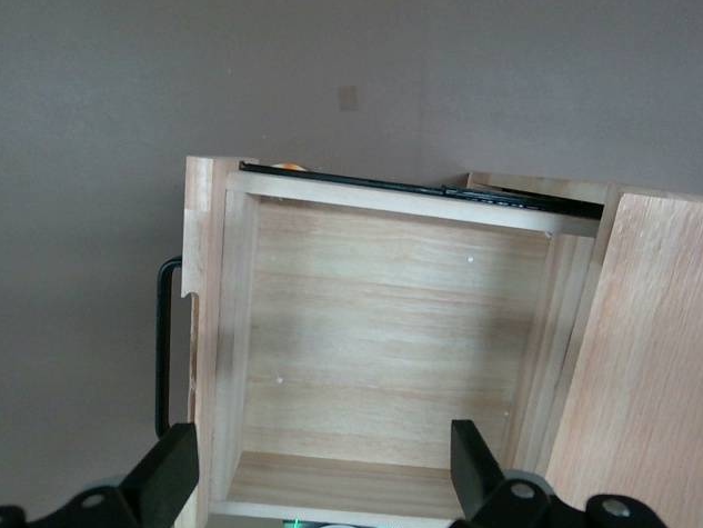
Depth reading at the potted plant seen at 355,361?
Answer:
I'd need a view that shows the potted plant, and this one doesn't.
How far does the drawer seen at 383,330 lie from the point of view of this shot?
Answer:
around 15.4 inches
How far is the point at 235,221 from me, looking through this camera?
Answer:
around 12.3 inches
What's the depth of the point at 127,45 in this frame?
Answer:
around 20.9 inches
